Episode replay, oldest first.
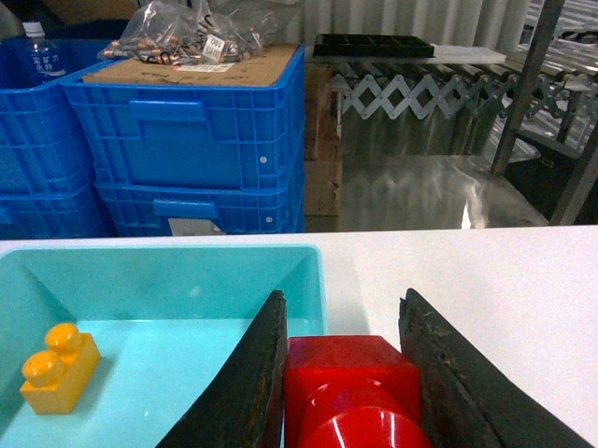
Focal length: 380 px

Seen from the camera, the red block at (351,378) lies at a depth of 0.078 metres.
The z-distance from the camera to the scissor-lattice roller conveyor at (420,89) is 1.388 metres.
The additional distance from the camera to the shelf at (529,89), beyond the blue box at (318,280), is 0.813 metres.
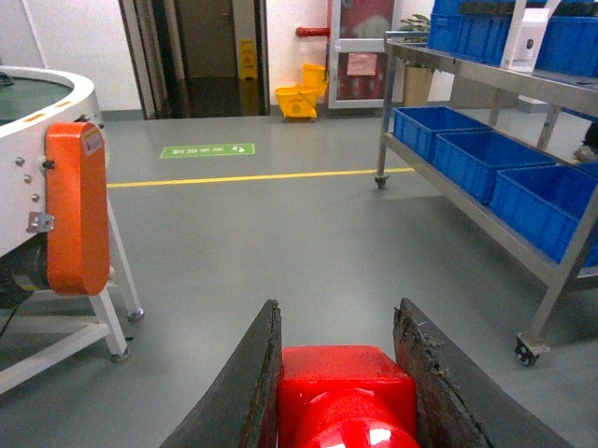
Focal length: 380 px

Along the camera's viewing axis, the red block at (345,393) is 0.079 metres out.
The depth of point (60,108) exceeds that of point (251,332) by 0.922 metres.
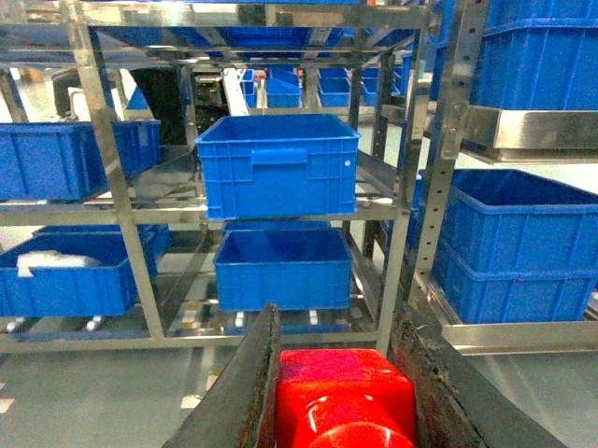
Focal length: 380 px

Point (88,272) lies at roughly 1.097 metres from the camera.
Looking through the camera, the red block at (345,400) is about 0.075 metres away.
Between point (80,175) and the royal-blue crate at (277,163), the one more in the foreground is the royal-blue crate at (277,163).
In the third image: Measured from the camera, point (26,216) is 0.863 metres away.
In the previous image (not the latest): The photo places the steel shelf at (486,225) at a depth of 1.431 metres.
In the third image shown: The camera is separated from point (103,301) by 1.137 metres.
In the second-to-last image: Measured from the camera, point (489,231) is 1.420 metres away.
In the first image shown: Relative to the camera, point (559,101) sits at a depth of 1.477 metres.
